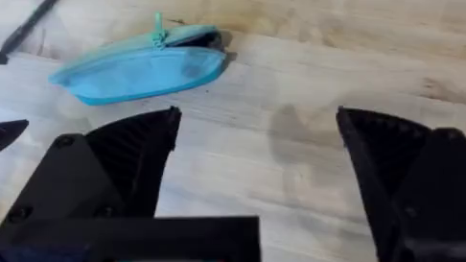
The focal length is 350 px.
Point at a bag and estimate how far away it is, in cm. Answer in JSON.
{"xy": [141, 71], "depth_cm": 44.4}
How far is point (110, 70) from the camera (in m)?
0.441
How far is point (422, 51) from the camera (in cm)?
47.1
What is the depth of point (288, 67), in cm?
49.5
